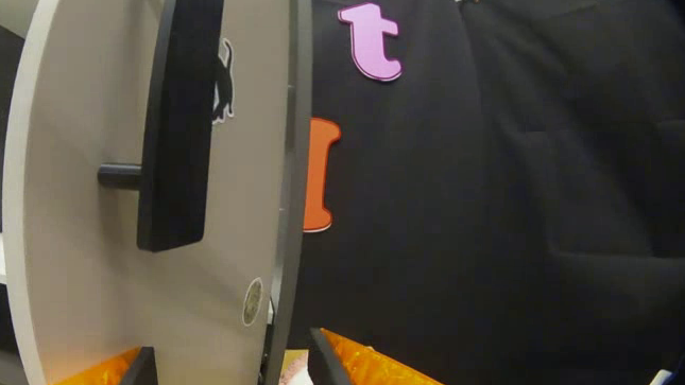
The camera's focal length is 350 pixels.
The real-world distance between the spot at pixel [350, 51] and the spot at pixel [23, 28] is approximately 34 inches.
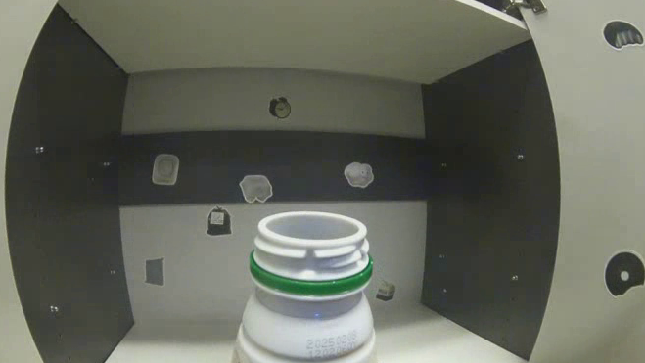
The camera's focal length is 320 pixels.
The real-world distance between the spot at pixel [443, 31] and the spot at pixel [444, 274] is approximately 16 inches.
